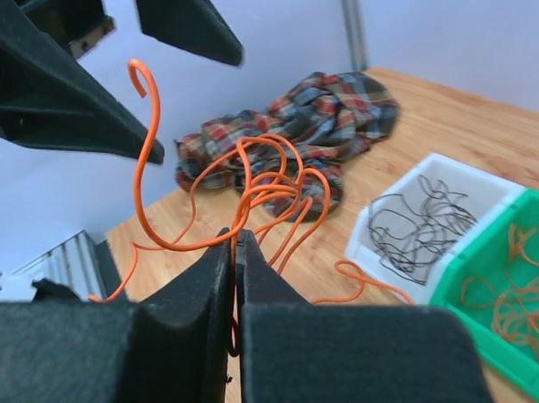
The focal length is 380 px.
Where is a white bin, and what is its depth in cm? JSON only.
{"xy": [492, 193], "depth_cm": 44.9}
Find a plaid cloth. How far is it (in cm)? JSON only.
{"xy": [333, 115], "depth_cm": 67.1}
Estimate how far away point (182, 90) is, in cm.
73.9
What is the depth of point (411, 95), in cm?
76.0
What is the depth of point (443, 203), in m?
0.51
